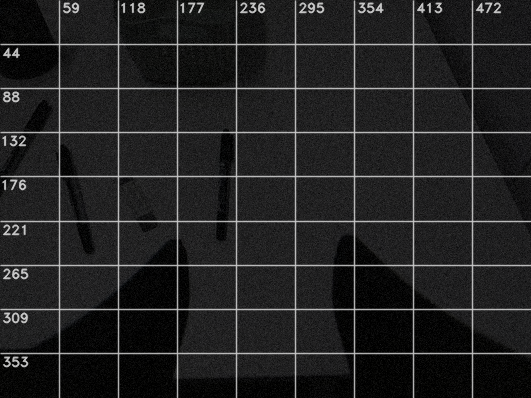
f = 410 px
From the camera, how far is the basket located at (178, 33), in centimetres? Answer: 46.5 centimeters.
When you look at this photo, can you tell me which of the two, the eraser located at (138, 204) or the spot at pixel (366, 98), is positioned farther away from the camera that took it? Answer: The spot at pixel (366, 98).
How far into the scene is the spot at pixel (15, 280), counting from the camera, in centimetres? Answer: 35.1 centimeters.
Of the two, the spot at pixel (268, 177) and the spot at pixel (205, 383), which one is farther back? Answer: The spot at pixel (268, 177).
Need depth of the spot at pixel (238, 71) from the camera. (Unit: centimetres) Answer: 53.2 centimeters.
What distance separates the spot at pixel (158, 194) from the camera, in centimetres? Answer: 40.9 centimeters.
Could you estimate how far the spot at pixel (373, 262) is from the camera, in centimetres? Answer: 10.0 centimeters.
